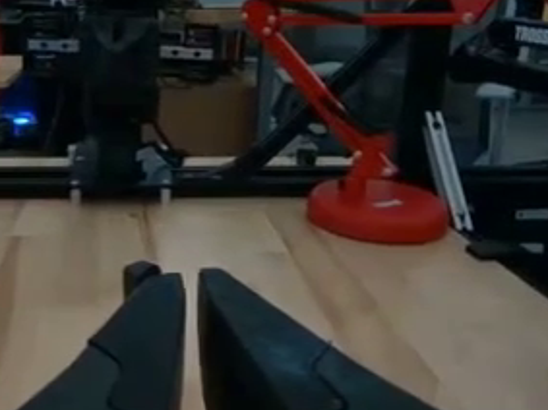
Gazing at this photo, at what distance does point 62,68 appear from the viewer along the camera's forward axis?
0.59 m

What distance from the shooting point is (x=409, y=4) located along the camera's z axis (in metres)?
0.67

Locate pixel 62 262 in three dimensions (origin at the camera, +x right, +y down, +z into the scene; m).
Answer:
(-0.195, 0.053, 0.557)

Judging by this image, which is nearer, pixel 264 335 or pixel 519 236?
pixel 264 335

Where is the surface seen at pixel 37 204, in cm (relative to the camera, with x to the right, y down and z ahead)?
(-27.5, -0.1, 69.7)

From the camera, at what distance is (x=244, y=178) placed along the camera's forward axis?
0.78 metres

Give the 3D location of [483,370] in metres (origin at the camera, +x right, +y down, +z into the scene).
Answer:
(0.137, 0.111, 0.461)

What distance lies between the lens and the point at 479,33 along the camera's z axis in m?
0.71

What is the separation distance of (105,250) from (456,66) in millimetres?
432

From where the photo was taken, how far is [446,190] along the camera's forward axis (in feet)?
2.37

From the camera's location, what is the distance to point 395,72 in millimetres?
751

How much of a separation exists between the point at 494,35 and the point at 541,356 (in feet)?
1.15

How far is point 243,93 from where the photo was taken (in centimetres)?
219.9

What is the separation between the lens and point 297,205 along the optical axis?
0.75 meters

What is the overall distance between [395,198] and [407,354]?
0.878 ft

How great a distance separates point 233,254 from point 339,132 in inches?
6.79

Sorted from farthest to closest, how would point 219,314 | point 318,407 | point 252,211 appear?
point 252,211
point 219,314
point 318,407

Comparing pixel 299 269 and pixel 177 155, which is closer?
pixel 299 269

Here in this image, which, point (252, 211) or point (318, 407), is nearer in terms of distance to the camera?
point (318, 407)

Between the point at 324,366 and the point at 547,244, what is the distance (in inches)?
29.76

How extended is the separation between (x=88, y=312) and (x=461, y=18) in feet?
1.36

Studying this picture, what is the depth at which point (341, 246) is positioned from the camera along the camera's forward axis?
64.8 centimetres

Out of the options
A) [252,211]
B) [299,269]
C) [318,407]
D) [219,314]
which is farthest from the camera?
[252,211]
